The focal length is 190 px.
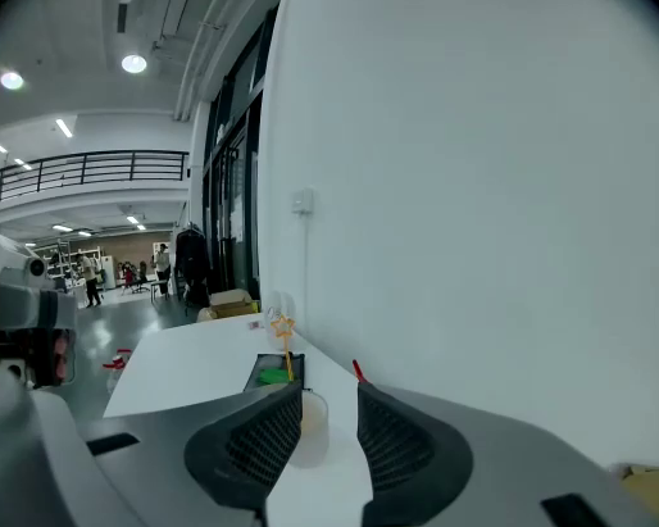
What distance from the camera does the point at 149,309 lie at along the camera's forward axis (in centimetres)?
304.8

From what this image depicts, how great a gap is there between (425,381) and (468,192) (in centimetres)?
43.5

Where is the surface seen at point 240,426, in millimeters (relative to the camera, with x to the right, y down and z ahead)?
(-33, 60, 54)

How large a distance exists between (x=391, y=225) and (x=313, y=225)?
0.31 m

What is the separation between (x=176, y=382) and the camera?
0.36 meters

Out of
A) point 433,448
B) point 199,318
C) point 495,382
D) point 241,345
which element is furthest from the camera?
point 199,318

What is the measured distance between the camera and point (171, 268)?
417.3 cm

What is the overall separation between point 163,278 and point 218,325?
16.777 feet

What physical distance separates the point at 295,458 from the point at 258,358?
12.82 inches

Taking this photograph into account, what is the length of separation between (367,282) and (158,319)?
12.527 feet

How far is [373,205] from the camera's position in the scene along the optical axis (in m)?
0.51

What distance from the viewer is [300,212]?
0.73m

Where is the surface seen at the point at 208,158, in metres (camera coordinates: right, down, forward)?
(-2.466, -2.238, 3.442)

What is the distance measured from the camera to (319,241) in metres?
0.68

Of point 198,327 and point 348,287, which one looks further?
point 198,327

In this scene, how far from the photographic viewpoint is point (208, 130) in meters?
3.51

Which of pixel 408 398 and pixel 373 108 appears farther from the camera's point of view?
pixel 373 108

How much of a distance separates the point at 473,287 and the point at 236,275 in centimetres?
253.4

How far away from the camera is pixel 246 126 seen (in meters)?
1.75

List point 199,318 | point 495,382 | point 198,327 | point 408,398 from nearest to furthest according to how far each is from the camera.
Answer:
point 408,398 → point 495,382 → point 198,327 → point 199,318

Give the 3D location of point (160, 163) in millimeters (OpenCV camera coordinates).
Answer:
(-4138, -2625, 3709)

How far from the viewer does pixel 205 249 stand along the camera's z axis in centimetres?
308.1
